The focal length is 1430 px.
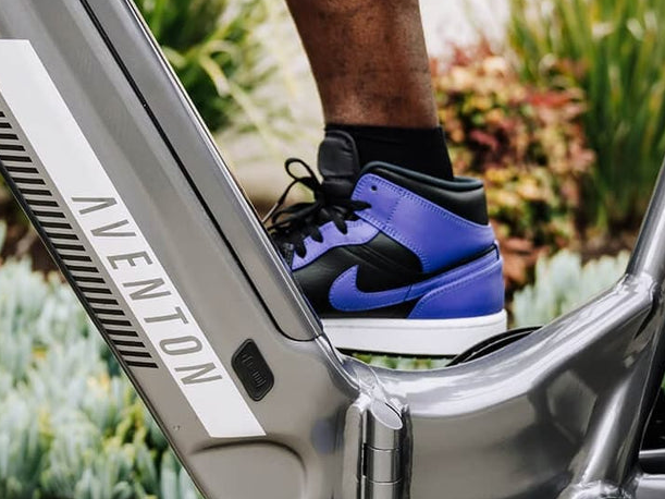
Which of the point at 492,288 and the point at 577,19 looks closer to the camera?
the point at 492,288

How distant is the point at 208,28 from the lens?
3660mm

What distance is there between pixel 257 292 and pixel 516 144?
2.25 metres

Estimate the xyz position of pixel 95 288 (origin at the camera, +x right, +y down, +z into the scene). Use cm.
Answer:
(-23, 4, 136)

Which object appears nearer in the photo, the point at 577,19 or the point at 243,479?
the point at 243,479

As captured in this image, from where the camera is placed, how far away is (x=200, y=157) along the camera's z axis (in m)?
1.35

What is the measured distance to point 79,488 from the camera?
227cm

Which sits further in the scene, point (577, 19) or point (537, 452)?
point (577, 19)

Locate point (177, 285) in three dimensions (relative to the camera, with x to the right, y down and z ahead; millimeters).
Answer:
(-146, 34, 1349)

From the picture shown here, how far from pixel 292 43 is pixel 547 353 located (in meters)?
2.46

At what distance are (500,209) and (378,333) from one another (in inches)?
81.8

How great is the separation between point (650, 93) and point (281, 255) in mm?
2433

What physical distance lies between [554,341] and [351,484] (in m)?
0.25

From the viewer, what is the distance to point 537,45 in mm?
3748

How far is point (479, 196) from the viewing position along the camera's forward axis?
1.53 m

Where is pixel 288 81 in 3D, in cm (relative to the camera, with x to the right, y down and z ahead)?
(-11, -44, 375)

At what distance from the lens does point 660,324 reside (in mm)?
1494

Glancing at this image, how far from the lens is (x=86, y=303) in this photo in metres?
1.37

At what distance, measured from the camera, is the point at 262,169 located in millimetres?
3887

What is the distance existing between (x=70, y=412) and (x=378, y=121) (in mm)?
1025

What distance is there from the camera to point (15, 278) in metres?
2.79
